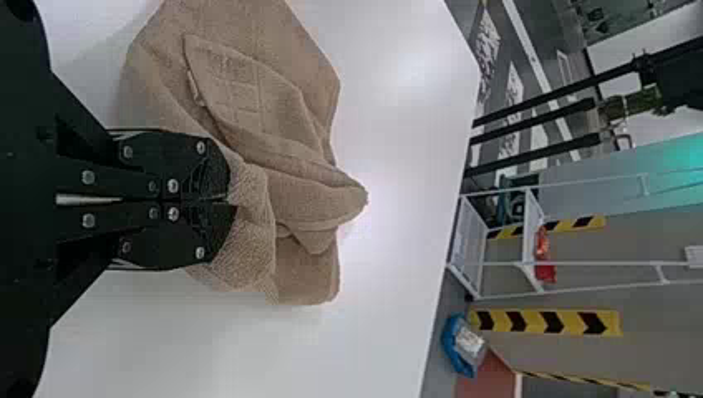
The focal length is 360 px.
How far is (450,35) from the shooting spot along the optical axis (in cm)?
83.0

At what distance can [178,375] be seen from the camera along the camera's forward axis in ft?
0.907

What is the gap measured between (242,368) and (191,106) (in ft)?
0.783

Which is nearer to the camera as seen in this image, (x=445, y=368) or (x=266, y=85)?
(x=266, y=85)

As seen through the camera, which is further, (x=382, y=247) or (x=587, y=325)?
(x=587, y=325)

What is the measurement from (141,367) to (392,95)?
489 millimetres

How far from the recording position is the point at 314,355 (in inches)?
14.67

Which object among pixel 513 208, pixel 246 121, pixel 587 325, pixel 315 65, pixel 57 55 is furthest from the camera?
pixel 513 208

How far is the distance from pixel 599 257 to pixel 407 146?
195.5 cm

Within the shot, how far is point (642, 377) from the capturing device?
2.024 m

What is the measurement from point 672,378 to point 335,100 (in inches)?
99.05

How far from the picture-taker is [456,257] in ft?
7.165

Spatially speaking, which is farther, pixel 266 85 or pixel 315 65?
pixel 315 65

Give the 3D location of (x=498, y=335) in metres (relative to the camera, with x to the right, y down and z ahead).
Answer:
(0.877, 0.859, 2.222)

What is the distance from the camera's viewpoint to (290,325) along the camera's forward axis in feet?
1.181

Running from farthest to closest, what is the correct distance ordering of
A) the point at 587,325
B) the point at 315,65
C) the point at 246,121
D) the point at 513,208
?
the point at 513,208, the point at 587,325, the point at 315,65, the point at 246,121

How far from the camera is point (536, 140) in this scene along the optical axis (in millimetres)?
4394

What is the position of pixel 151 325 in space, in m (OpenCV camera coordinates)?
(-0.155, 0.097, 0.270)

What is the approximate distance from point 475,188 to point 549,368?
1.308 meters

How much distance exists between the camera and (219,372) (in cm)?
29.9

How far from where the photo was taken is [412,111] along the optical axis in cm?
62.8

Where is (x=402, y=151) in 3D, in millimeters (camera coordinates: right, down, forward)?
(72, -73, 578)

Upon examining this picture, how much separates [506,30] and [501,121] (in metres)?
1.596
